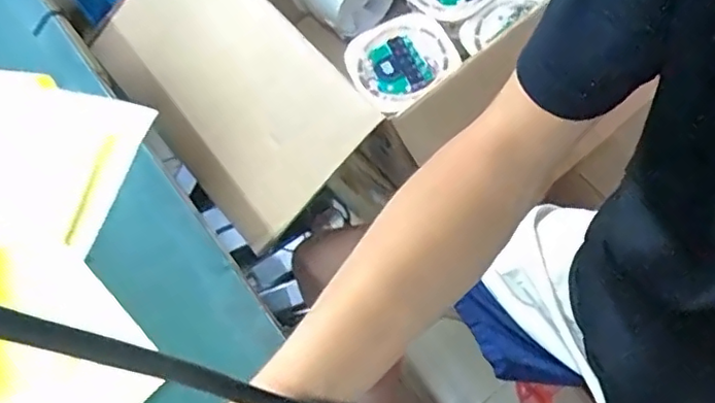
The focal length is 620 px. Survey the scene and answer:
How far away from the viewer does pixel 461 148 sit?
343mm

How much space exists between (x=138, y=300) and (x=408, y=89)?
0.526m

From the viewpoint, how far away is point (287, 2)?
0.992 m

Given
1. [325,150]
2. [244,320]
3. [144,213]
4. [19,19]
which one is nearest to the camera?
[244,320]

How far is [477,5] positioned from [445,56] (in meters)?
0.099

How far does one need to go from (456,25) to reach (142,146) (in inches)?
22.49

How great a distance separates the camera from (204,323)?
1.225 ft

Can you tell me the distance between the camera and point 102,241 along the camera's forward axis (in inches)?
16.09

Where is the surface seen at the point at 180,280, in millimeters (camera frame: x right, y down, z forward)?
(-102, 47, 390)

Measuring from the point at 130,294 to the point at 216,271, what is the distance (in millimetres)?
50

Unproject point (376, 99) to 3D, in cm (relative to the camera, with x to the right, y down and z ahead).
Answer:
(2.9, -13.3, 82.4)

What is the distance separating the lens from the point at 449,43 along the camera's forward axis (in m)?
0.851

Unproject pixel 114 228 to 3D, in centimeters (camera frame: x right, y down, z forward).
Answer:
(-14.5, 1.7, 41.1)

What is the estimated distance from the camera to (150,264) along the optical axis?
1.300 ft

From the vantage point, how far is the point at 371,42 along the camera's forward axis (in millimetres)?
879

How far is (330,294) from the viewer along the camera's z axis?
29.0 centimetres

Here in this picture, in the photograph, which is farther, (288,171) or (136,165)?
(288,171)

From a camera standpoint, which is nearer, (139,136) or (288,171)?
(139,136)

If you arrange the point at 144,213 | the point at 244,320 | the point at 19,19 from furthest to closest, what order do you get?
the point at 19,19
the point at 144,213
the point at 244,320

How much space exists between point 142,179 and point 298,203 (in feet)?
0.842

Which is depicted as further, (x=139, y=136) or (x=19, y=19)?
(x=19, y=19)

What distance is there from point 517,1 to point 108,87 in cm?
58.7

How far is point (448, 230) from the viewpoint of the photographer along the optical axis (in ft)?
1.060
